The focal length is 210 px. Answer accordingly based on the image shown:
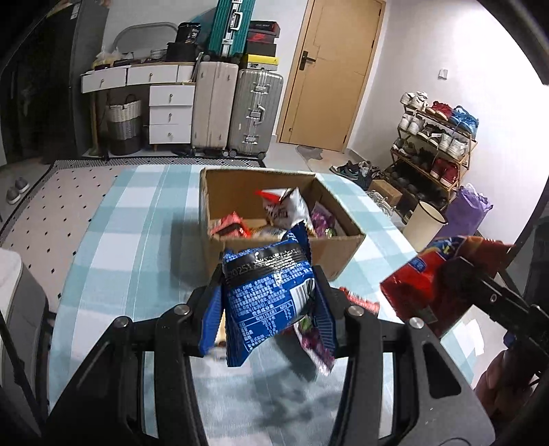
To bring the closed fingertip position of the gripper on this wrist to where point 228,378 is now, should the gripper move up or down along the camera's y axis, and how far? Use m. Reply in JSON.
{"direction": "down", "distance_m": 0.155}

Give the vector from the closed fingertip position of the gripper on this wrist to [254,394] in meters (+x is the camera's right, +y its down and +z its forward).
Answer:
(-0.021, 0.171, 0.049)

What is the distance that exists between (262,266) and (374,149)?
3.17 m

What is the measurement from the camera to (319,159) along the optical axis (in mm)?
2579

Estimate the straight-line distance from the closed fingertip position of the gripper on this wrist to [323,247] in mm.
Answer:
153

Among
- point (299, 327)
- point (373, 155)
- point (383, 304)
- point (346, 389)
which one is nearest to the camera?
point (346, 389)

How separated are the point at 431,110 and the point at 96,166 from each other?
10.112 ft

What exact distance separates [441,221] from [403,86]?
1984 millimetres

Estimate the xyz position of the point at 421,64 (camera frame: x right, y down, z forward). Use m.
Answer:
(1.883, -1.916, 1.645)

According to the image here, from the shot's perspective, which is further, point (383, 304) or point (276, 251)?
point (383, 304)

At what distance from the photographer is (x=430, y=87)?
1627 millimetres

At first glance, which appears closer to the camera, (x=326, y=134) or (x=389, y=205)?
(x=389, y=205)

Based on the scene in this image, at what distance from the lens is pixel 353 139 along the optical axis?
3.18 meters

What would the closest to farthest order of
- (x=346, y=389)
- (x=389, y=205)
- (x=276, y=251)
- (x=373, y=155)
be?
(x=346, y=389) < (x=276, y=251) < (x=389, y=205) < (x=373, y=155)

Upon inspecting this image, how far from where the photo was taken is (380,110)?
2518 mm

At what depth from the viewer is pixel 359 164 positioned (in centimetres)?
241.2

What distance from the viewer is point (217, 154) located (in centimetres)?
193.6

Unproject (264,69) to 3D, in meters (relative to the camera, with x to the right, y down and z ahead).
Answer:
(-0.074, -1.372, 1.652)

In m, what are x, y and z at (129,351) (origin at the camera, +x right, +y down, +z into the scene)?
(-0.050, 0.047, 0.049)

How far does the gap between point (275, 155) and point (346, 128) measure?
148.9 cm

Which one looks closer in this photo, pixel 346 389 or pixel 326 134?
pixel 346 389

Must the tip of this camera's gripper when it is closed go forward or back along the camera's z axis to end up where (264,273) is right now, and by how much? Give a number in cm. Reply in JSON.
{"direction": "back", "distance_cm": 2.7}

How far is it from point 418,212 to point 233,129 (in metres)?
1.75

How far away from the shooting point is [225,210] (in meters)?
0.39

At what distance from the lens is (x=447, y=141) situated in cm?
128.9

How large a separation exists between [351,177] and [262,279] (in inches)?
90.52

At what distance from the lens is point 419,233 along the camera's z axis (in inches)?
55.29
